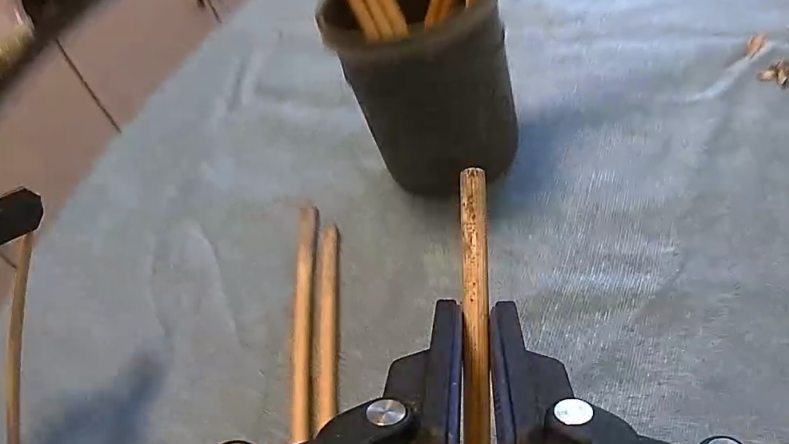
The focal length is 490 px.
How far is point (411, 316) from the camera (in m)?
0.21
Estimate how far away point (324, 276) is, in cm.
22.6
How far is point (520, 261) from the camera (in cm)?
21.8
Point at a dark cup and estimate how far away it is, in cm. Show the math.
Position in the image: (434, 93)
Edge pixels: (350, 85), (507, 65)
Size in the image = √((507 − 350)² + (85 − 65)²) = 158 px
True size ≈ 7.0 cm
Distance = focal length × true size ÷ size in the image = 490 × 7.0 ÷ 158 = 21.7 cm
